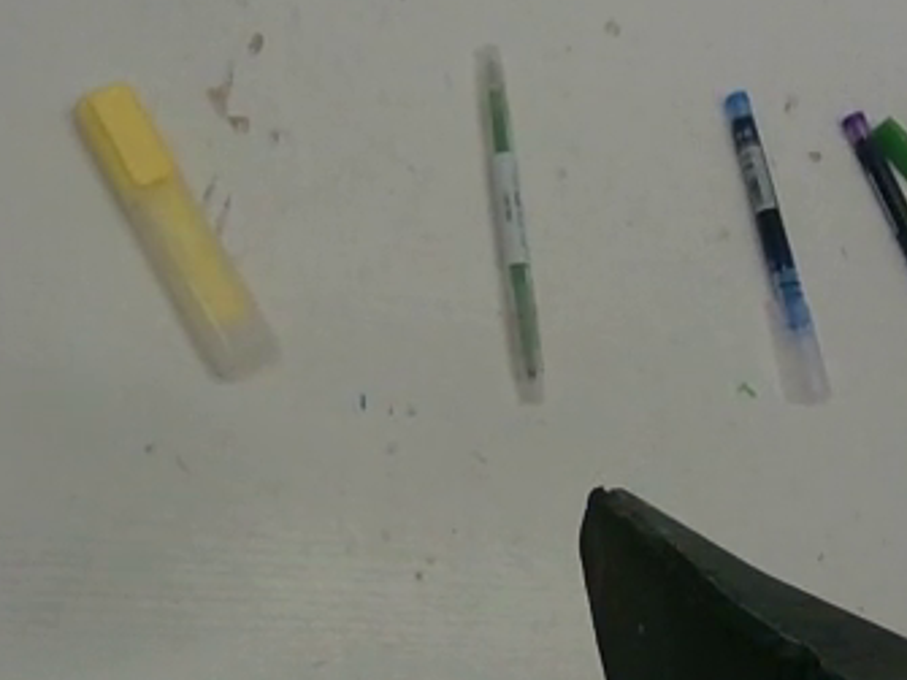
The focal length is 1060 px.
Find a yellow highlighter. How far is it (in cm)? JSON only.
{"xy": [136, 161], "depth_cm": 37.4}
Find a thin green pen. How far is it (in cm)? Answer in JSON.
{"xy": [502, 163], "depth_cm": 42.3}
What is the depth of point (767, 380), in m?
0.424
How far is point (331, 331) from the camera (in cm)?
38.5
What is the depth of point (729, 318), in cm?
43.0
